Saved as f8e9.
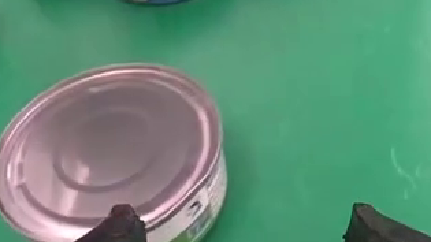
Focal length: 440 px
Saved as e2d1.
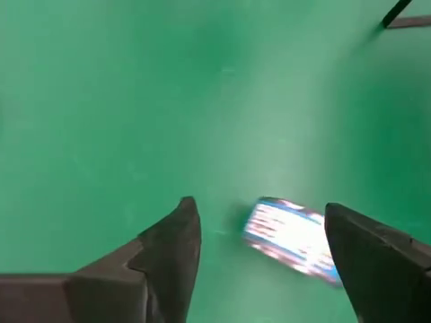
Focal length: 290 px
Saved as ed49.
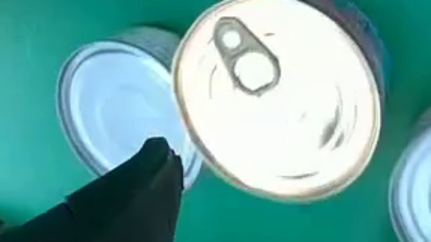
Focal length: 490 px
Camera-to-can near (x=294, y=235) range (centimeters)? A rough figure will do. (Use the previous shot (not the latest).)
20
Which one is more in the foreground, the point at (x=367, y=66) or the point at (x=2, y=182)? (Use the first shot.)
point at (x=2, y=182)
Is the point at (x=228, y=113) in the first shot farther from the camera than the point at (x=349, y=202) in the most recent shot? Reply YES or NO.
NO
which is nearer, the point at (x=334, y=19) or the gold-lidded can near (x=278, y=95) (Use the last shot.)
point at (x=334, y=19)
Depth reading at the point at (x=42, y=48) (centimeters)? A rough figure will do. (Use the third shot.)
31
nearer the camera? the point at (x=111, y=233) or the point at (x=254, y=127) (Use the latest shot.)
point at (x=111, y=233)
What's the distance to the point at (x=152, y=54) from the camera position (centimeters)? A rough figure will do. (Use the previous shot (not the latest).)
27
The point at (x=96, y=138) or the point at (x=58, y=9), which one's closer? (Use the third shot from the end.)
point at (x=96, y=138)
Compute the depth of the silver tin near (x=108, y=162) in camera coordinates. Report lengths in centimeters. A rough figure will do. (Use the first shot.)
15
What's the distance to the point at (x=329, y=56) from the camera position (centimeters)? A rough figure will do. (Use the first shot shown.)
23
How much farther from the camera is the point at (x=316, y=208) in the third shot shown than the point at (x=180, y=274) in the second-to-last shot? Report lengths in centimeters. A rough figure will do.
18
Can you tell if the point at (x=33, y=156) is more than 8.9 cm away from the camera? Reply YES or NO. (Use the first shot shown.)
YES
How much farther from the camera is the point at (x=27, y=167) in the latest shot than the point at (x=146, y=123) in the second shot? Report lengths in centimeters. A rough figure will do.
11
